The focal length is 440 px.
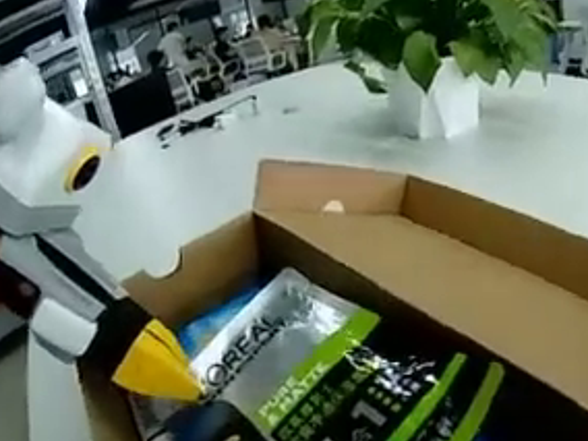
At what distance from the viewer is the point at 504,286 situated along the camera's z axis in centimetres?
24.3

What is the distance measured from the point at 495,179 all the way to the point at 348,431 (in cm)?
40.4

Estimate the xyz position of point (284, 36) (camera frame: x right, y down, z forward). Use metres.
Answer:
(-0.206, -2.421, 5.391)

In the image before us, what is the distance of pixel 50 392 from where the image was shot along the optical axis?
345mm

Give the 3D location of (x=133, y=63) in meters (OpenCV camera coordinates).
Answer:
(-2.481, -2.407, 6.011)

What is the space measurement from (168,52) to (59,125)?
6229mm

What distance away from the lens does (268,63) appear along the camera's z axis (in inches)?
213.32

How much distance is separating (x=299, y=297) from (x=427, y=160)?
396 millimetres

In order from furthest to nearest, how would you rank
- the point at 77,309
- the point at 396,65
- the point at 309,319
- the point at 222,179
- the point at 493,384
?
the point at 222,179, the point at 396,65, the point at 309,319, the point at 77,309, the point at 493,384

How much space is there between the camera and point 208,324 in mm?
308

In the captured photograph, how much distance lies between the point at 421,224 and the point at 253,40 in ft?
18.247

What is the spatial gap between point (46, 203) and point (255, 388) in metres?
0.141

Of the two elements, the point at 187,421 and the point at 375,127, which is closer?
the point at 187,421

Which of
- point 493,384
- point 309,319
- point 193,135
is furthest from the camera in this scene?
point 193,135

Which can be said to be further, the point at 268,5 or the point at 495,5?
the point at 268,5

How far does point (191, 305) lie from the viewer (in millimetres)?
312

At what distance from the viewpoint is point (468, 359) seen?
0.155 m

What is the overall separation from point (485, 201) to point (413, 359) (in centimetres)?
19.7

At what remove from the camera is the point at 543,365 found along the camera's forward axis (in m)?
0.141

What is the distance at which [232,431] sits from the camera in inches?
7.17

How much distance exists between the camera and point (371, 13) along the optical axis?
54.0 centimetres

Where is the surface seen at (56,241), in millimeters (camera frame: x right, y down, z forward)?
(-140, 7, 229)

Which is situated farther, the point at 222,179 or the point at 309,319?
the point at 222,179
